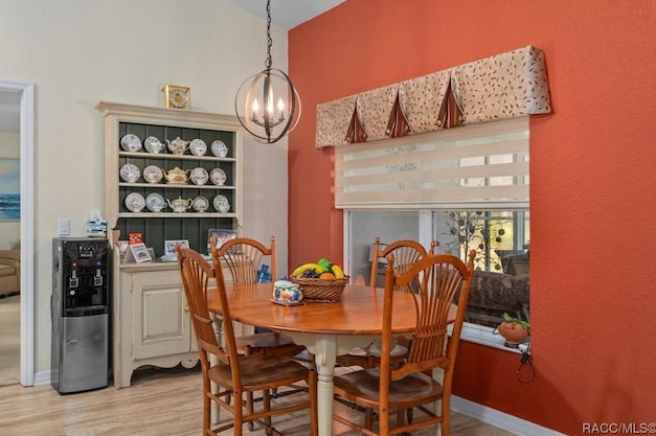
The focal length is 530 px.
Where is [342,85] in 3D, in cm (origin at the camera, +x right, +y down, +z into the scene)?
(12, -109, 437)

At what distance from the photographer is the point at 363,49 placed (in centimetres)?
415

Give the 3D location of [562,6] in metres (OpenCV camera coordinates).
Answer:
(1.21, -1.09, 2.77)

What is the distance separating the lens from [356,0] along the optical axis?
4226 mm

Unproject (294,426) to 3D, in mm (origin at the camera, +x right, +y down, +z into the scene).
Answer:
(-193, 1200, 3076)

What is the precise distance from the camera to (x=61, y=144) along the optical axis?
3903 mm

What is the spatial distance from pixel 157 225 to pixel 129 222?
223 mm

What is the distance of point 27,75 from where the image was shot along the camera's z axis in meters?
3.77

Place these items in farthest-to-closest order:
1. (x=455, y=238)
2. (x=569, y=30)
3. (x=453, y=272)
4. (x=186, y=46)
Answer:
(x=186, y=46)
(x=455, y=238)
(x=569, y=30)
(x=453, y=272)

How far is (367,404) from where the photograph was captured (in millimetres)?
2186

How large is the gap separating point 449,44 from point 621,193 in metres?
1.45

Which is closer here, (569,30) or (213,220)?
(569,30)

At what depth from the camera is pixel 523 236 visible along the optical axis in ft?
10.1

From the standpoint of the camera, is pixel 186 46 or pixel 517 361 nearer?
pixel 517 361

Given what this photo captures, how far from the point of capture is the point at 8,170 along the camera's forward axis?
779cm

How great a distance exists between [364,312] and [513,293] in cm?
117

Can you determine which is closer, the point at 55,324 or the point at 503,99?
the point at 503,99

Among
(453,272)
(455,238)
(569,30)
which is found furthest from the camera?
(455,238)

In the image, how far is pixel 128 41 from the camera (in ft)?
13.7

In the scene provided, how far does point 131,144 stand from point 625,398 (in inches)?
142

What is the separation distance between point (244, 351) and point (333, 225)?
1700 mm

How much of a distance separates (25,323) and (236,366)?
7.38ft

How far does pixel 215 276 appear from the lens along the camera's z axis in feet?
7.48
